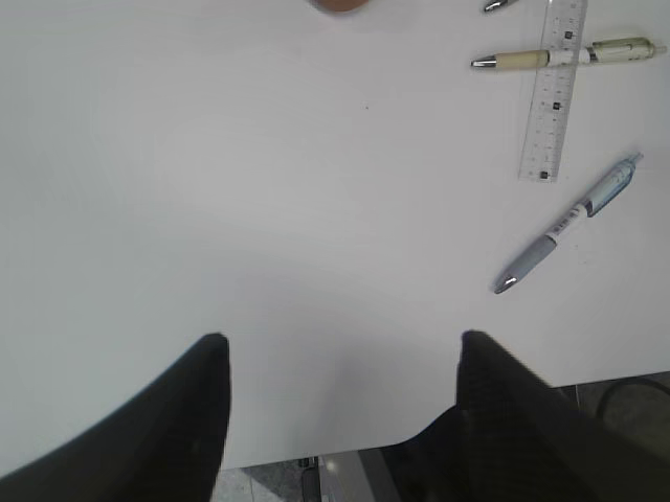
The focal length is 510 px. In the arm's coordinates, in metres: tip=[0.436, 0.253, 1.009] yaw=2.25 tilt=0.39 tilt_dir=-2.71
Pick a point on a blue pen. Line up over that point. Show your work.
Blue pen: pixel (620, 175)
Going straight down, the gripper lands at: (306, 280)
Offset right in the picture ≈ 0.226 m
Offset up in the picture ≈ 0.078 m
Picture right, in the arm's axes = (cos(yaw), sin(yaw)) = (cos(2.25), sin(2.25)) = (-0.628, 0.778)
Picture up, in the arm's axes = (-sin(yaw), cos(yaw)) = (-0.778, -0.628)
Move = offset right × picture right + offset up × picture up = 0.226 × (-0.628, 0.778) + 0.078 × (-0.778, -0.628) = (-0.203, 0.127) m
New position = tip + move = (0.436, 0.253) + (-0.203, 0.127) = (0.233, 0.380) m
Distance to move = √((-0.203)² + 0.127²) = 0.239 m
Already lined up (within 0.02 m)? 0.239 ≥ 0.02, so no
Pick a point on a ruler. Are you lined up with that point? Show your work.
Ruler: pixel (563, 18)
Going straight down, the gripper lands at: (306, 280)
Offset right in the picture ≈ 0.184 m
Offset up in the picture ≈ 0.192 m
Picture right, in the arm's axes = (cos(yaw), sin(yaw)) = (cos(2.25), sin(2.25)) = (-0.628, 0.778)
Picture up, in the arm's axes = (-sin(yaw), cos(yaw)) = (-0.778, -0.628)
Move = offset right × picture right + offset up × picture up = 0.184 × (-0.628, 0.778) + 0.192 × (-0.778, -0.628) = (-0.265, 0.023) m
New position = tip + move = (0.436, 0.253) + (-0.265, 0.023) = (0.171, 0.276) m
Distance to move = √((-0.265)² + 0.023²) = 0.266 m
Lined up (within 0.02 m)? 0.266 ≥ 0.02, so no
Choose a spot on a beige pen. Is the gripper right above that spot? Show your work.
Beige pen: pixel (624, 49)
Going straight down, the gripper lands at: (306, 280)
Offset right in the picture ≈ 0.228 m
Offset up in the picture ≈ 0.169 m
Picture right, in the arm's axes = (cos(yaw), sin(yaw)) = (cos(2.25), sin(2.25)) = (-0.628, 0.778)
Picture up, in the arm's axes = (-sin(yaw), cos(yaw)) = (-0.778, -0.628)
Move = offset right × picture right + offset up × picture up = 0.228 × (-0.628, 0.778) + 0.169 × (-0.778, -0.628) = (-0.275, 0.071) m
New position = tip + move = (0.436, 0.253) + (-0.275, 0.071) = (0.161, 0.324) m
Distance to move = √((-0.275)² + 0.071²) = 0.284 m
Lined up (within 0.02 m)? 0.284 ≥ 0.02, so no
